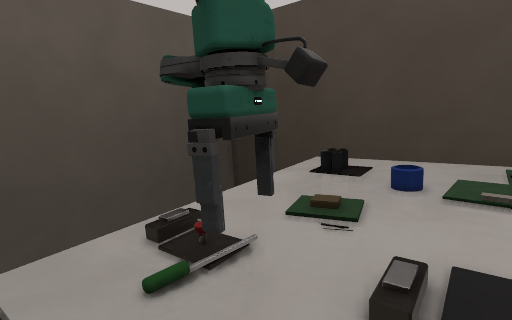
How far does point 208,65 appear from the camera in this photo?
28.0 centimetres

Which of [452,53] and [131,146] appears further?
[131,146]

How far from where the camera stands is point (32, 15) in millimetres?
1482

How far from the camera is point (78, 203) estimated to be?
1.702 m

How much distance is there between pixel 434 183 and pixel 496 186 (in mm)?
192

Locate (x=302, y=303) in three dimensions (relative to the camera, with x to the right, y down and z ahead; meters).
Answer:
(0.081, 0.250, 0.515)

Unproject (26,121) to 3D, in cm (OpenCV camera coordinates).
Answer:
(-115.2, -19.3, 148.7)

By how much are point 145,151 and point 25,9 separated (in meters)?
0.963

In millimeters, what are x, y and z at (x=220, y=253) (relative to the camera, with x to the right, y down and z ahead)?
(-79, 208, 659)

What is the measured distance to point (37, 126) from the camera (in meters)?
1.525

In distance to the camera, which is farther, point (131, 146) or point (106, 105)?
point (131, 146)

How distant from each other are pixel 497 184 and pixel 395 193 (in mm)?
360

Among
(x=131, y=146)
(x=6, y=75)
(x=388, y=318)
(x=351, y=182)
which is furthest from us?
(x=131, y=146)

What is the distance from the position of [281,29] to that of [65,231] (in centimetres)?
193.5

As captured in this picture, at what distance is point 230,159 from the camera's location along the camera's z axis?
2710 mm

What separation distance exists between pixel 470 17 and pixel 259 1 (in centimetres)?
178.3

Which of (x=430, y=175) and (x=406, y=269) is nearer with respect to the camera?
(x=406, y=269)

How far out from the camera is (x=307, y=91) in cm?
216.1

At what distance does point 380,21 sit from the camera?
1792 millimetres

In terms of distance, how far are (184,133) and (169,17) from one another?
831 millimetres

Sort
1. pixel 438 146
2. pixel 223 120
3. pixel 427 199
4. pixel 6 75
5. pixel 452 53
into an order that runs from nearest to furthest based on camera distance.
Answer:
pixel 223 120, pixel 427 199, pixel 6 75, pixel 452 53, pixel 438 146

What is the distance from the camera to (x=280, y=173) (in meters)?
1.524

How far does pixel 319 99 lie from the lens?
2.116 meters
